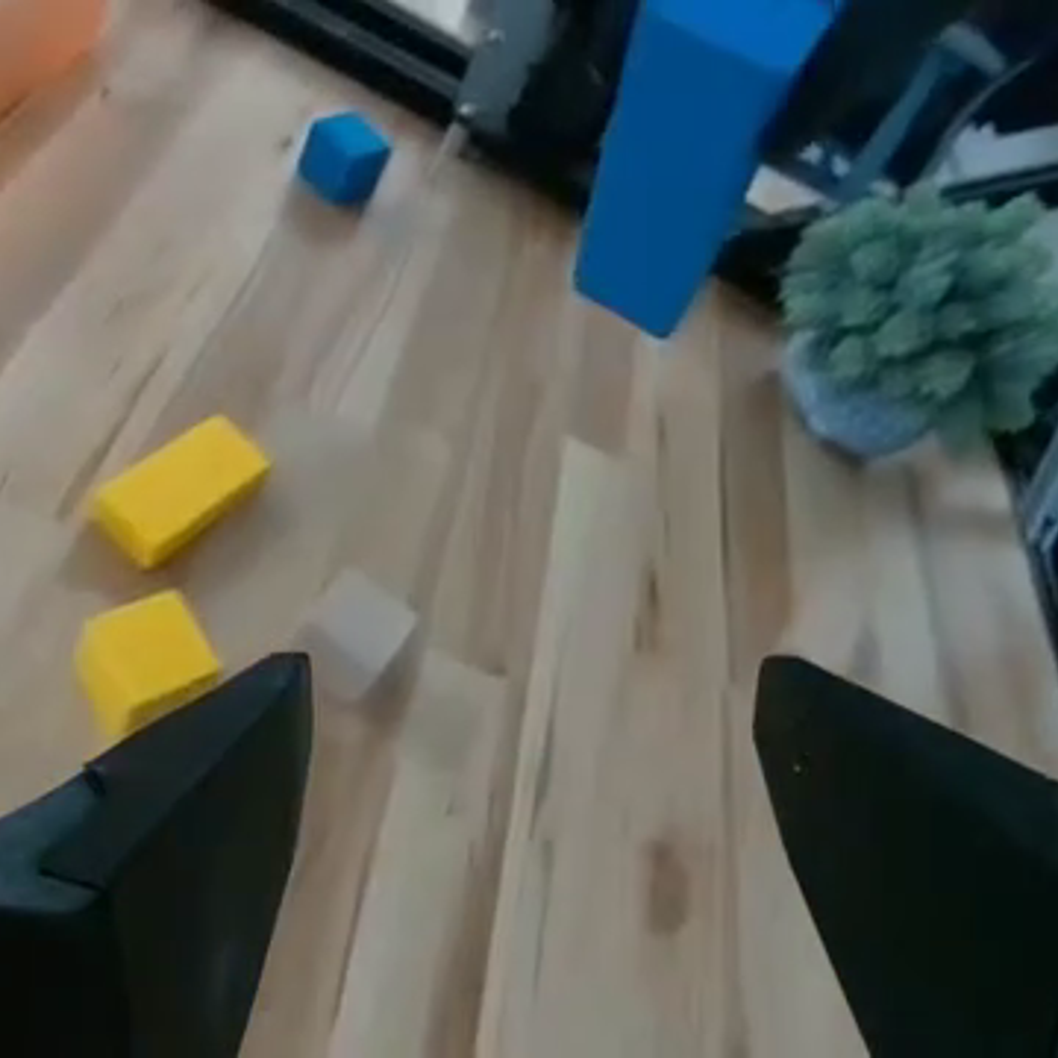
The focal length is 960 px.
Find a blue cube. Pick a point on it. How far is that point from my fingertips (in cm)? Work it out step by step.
Where the fingertips would meet: pixel (552, 704), depth ≈ 11.0 cm
Blue cube: pixel (348, 157), depth ≈ 46.4 cm
Forward = object depth - fingertip depth = 46.4 - 11.0 = 35.4 cm
Right of the fingertips ≈ -6.7 cm
Down from the fingertips ≈ -20.5 cm
Distance = √(forward² + right² + down²) = √(35.4² + (-6.7)² + (-20.5)²) = 41.5 cm
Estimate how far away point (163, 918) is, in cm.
6.4
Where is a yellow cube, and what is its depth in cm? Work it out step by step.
Pixel: (145, 653)
Opposite edges: (82, 689), (201, 630)
Apparent size = √((201 - 82)² + (689 - 630)²) = 133 px
Real size ≈ 4.0 cm
Distance = focal length · real size / apparent size = 960 · 4.0 / 133 = 28.9 cm
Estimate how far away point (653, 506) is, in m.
0.459
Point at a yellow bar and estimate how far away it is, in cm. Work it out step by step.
Pixel: (180, 483)
Opposite edges: (109, 542), (247, 438)
Apparent size = √((247 - 109)² + (542 - 438)²) = 173 px
Real size ≈ 6.3 cm
Distance = focal length · real size / apparent size = 960 · 6.3 / 173 = 35.0 cm
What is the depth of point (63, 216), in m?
0.398
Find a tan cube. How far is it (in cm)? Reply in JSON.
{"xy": [365, 624], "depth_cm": 31.5}
